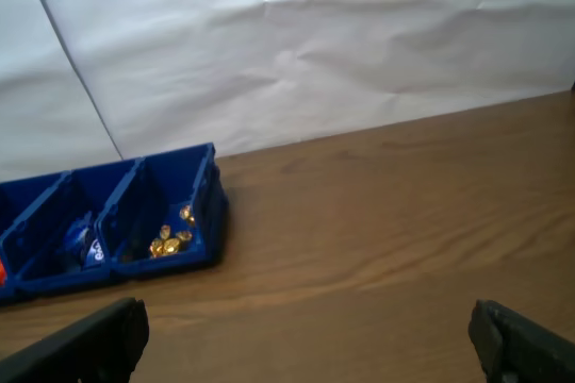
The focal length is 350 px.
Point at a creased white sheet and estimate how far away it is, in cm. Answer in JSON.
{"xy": [248, 75], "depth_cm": 53.1}
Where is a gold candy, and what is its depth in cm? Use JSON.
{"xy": [166, 230], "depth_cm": 41.9}
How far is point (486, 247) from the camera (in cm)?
34.1
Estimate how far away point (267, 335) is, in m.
0.30
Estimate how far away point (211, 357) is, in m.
0.29
